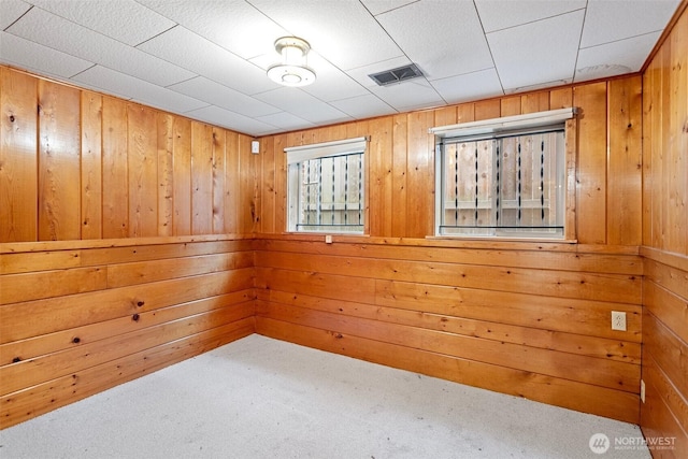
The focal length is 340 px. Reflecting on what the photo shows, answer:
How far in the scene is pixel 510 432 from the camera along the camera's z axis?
82.8 inches

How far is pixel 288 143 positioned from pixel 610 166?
9.25 feet

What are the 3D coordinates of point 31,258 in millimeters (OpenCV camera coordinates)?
(-2026, 188, 2213)

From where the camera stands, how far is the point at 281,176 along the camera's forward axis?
12.3 feet

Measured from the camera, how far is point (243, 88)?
248 cm

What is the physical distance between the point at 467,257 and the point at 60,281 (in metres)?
2.95

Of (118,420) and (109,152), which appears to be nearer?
(118,420)

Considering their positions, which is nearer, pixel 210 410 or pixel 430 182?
pixel 210 410

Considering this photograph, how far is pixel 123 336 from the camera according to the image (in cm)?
268

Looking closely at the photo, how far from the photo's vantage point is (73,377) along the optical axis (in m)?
2.40

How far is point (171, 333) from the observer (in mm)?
3025

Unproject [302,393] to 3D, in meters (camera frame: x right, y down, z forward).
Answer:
(-0.31, 1.23, 2.55)

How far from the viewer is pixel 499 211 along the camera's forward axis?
274 centimetres

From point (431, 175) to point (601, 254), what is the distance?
4.29ft

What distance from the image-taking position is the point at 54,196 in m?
2.34

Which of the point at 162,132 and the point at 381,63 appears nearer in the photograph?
the point at 381,63

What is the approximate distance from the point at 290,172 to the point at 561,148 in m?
2.50

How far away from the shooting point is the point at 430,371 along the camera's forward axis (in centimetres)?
284

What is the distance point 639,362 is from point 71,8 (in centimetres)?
368

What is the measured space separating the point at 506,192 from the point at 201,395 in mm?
2798

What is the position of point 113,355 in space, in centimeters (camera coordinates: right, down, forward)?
(-177, 97, 262)
